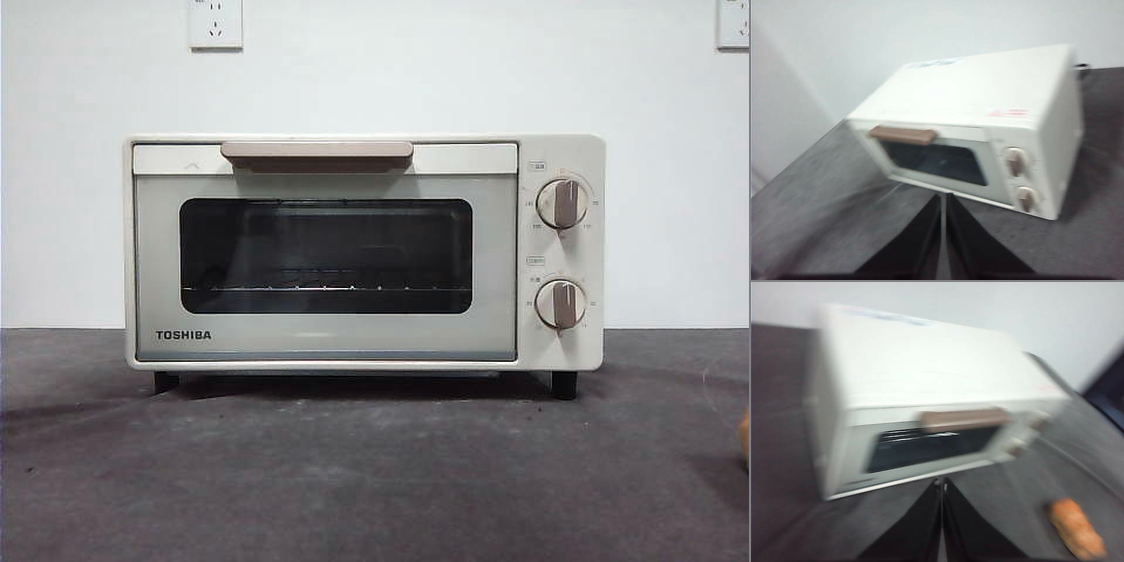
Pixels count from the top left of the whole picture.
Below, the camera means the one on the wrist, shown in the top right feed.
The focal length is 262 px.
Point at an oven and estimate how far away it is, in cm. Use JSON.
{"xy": [984, 116], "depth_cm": 33.6}
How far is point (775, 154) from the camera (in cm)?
141.6
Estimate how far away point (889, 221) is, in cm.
52.7
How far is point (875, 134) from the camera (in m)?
0.437
